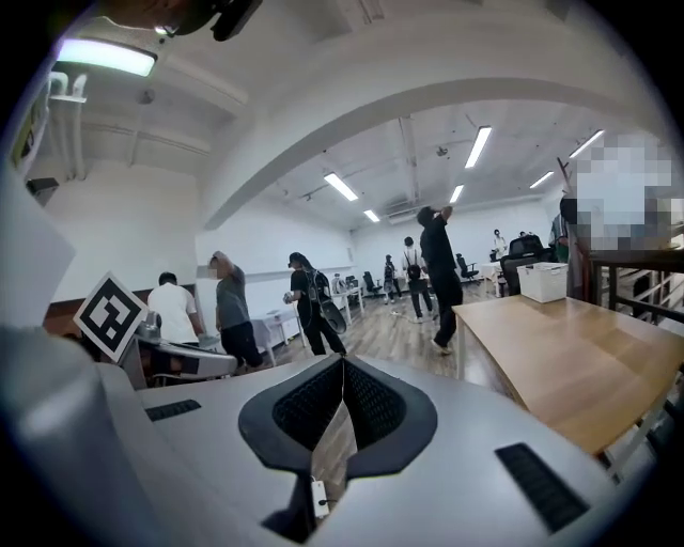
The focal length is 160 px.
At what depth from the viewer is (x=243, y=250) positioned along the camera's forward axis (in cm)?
229.3

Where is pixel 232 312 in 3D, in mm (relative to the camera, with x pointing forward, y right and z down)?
(1383, -1101, 375)

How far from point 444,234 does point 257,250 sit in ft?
9.174

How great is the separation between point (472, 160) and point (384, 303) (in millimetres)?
4436

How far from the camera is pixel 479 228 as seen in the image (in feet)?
15.591

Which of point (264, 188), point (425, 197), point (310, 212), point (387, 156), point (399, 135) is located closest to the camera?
point (264, 188)

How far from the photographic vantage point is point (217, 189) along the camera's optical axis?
1.413m

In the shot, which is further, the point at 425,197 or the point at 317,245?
the point at 425,197

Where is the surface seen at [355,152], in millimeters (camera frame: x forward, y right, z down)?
(2656, 220, -2359)

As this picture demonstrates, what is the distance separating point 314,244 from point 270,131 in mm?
3212

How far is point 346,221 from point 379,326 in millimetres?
4220

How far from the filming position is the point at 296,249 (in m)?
3.511

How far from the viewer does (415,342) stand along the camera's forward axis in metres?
2.151

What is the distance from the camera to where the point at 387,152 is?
109.16 inches

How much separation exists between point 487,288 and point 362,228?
16.090 ft

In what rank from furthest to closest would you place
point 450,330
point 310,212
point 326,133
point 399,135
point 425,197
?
1. point 425,197
2. point 310,212
3. point 399,135
4. point 450,330
5. point 326,133

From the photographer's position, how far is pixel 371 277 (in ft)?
21.489

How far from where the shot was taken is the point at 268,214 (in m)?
2.851

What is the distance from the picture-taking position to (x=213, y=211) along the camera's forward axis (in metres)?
1.481

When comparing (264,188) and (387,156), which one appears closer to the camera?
(264,188)

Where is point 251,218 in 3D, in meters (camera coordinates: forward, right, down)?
(2.479, -1.595, -0.973)

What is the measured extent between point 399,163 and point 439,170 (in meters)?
1.476

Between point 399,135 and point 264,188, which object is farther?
point 399,135
